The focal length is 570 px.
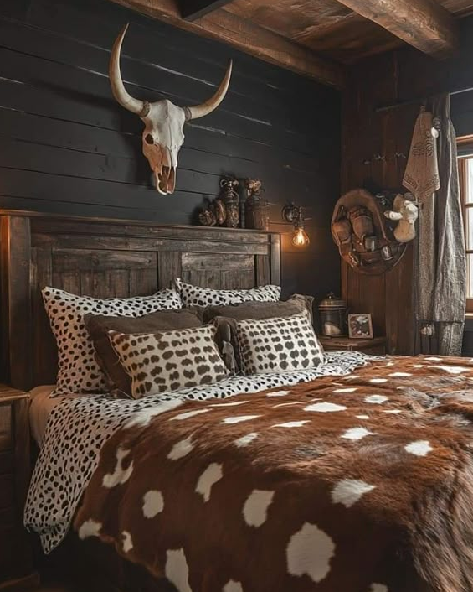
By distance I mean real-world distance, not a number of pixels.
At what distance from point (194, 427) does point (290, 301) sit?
5.20ft

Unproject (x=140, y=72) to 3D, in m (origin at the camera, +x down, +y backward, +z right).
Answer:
(-1.19, -3.06, -0.51)

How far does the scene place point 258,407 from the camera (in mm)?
1928

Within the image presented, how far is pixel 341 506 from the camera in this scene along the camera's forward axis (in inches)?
46.3

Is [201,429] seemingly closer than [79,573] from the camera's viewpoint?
Yes

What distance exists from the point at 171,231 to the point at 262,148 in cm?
106

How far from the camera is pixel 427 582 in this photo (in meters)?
1.02

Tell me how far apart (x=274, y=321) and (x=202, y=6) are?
1.68 meters

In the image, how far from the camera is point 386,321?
12.8 feet

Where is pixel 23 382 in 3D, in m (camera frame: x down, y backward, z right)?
(0.38, -2.48, -0.92)

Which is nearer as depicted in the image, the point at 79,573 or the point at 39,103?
the point at 79,573

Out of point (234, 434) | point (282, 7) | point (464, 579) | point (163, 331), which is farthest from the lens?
point (282, 7)

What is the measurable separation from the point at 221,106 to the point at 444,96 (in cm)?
140

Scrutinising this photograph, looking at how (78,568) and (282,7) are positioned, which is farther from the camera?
(282,7)

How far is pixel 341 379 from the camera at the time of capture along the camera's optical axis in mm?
2391

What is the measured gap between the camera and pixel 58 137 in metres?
2.75

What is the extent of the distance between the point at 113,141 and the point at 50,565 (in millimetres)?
1980

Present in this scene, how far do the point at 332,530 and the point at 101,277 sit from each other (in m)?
1.94

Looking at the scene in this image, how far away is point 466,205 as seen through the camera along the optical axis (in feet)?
12.1

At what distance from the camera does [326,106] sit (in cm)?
414

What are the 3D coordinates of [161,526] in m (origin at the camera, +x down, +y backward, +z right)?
(0.61, -1.51, -0.20)

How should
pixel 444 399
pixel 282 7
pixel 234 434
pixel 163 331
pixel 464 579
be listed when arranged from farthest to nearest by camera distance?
1. pixel 282 7
2. pixel 163 331
3. pixel 444 399
4. pixel 234 434
5. pixel 464 579

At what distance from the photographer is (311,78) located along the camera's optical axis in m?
3.99
